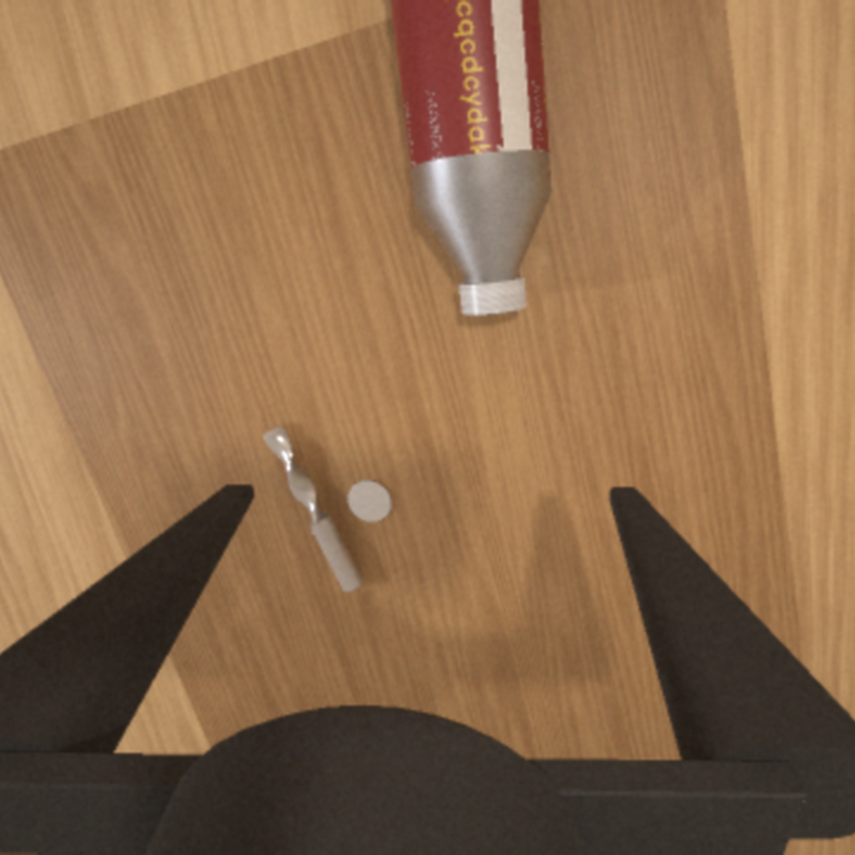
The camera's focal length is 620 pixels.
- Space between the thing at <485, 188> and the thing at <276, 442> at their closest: 12.9 cm
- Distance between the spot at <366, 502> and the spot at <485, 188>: 19.1 cm
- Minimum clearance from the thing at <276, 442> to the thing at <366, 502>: 1.3 cm
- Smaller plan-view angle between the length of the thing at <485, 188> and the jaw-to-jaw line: 84°
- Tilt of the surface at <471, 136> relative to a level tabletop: 2°
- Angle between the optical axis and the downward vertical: 22°
